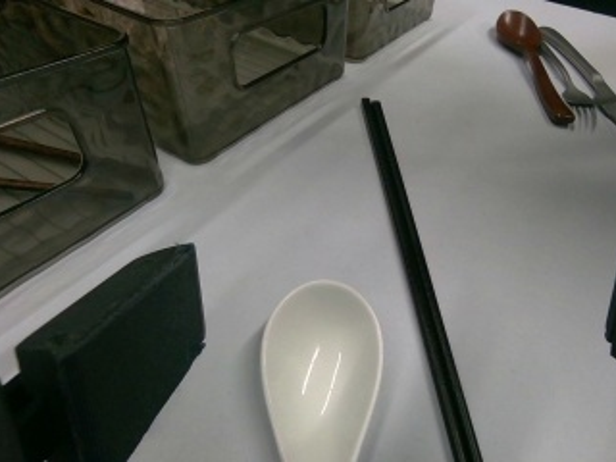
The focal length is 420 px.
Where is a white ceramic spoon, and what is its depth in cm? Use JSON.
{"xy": [320, 351], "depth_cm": 14.8}
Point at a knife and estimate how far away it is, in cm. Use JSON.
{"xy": [615, 110], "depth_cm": 31.9}
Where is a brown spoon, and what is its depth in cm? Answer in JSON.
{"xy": [518, 35], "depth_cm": 37.6}
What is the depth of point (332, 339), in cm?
15.1
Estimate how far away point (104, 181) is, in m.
0.180
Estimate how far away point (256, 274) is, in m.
0.184
